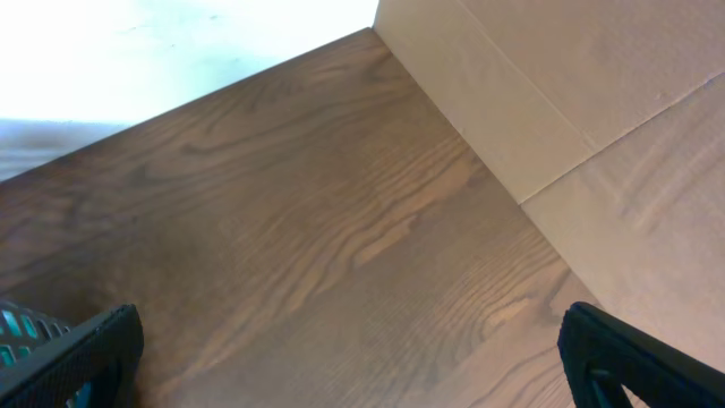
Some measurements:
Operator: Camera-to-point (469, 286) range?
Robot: 527 millimetres
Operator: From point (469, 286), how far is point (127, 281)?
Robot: 458 millimetres
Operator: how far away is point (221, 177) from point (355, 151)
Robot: 203 millimetres
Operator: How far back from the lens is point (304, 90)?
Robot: 604 millimetres
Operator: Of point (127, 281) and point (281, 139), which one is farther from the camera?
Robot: point (281, 139)
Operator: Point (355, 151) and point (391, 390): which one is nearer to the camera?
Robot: point (391, 390)
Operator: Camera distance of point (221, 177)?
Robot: 530 millimetres
